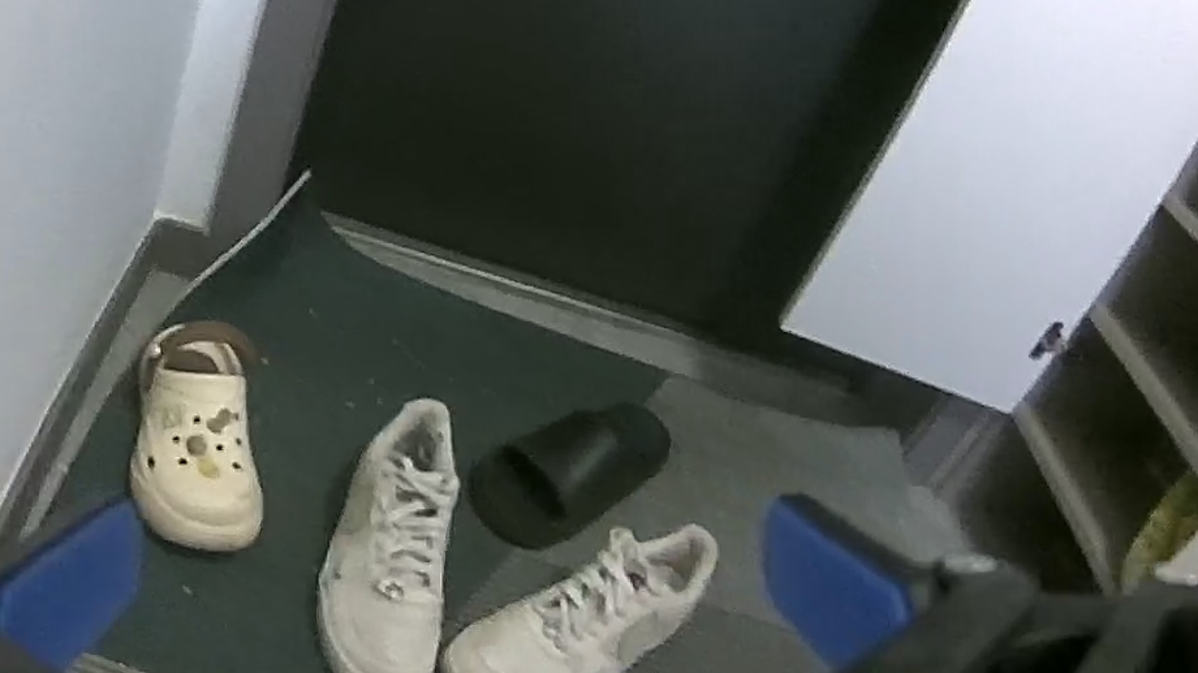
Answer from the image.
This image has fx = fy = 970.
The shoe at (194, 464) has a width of 0.097 m.
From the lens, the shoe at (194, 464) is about 0.762 m away.
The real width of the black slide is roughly 0.107 m.
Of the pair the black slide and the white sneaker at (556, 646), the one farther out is the black slide.
